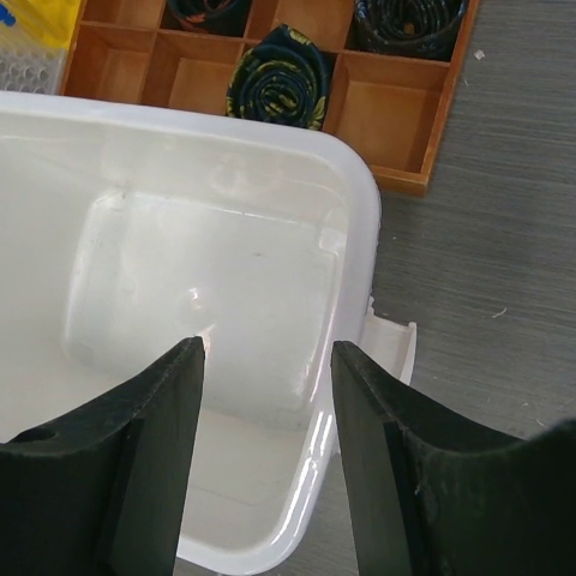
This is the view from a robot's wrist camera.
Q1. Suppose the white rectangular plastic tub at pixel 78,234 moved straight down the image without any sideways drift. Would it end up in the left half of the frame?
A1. yes

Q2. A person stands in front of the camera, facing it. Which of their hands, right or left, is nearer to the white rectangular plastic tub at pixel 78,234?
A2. right

